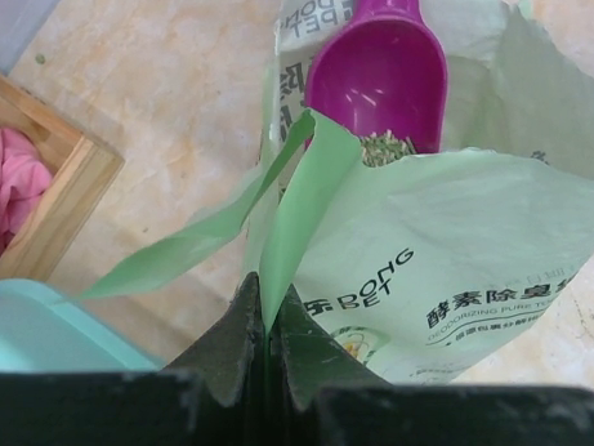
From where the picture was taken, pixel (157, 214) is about 46.9 centimeters away.
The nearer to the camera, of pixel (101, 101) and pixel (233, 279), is pixel (233, 279).
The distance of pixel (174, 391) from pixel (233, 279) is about 40.9 centimeters.
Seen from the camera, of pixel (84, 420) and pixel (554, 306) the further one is pixel (554, 306).
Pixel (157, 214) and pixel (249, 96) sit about 14.1 centimeters from each other.
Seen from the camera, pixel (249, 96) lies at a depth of 47.4 centimeters.
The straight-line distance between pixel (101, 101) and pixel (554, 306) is 45.5 centimeters.
